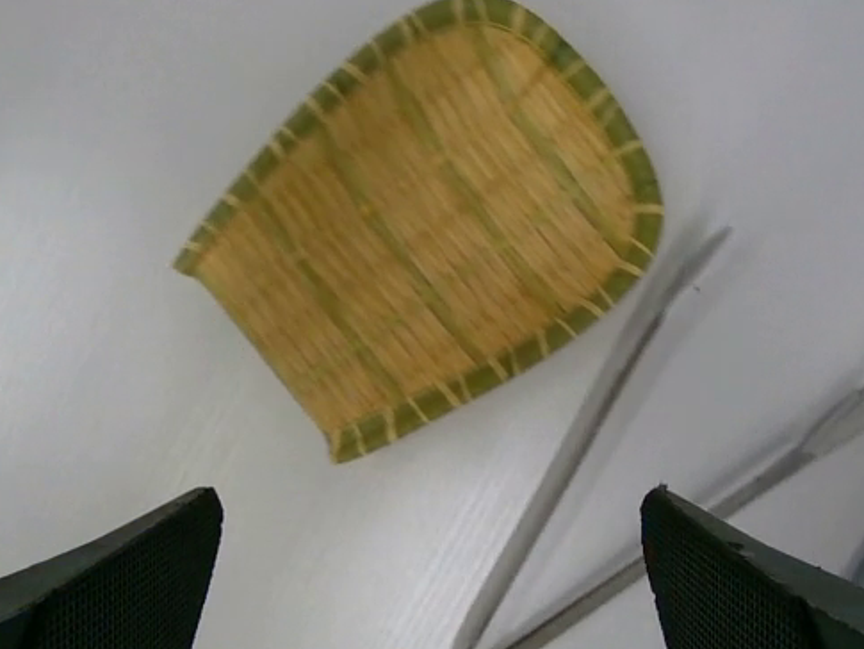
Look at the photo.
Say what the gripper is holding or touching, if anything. The gripper isn't visibly holding anything; its two dark fingers are open.
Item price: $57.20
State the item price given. $57.20
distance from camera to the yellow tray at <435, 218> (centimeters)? 35.5
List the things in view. A woven bamboo-like scoop with a green rim, two long thin grey metal-looking tools, and two dark gripper fingers.
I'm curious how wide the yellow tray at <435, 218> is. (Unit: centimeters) 20.7
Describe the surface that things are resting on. A smooth, pale grey-white surface.
